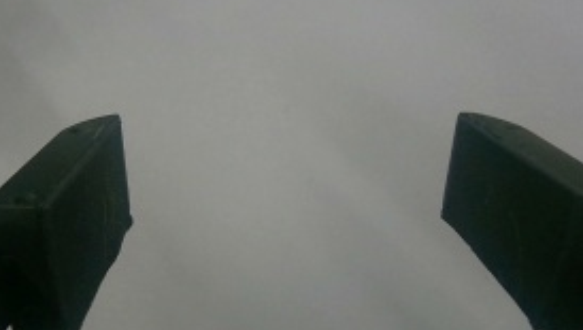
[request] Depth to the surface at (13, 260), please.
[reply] 0.067 m
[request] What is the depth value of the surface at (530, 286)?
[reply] 0.084 m
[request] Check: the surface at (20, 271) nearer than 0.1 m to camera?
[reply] Yes
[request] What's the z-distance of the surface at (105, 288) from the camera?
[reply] 0.197 m
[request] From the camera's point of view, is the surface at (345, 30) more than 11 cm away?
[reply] Yes
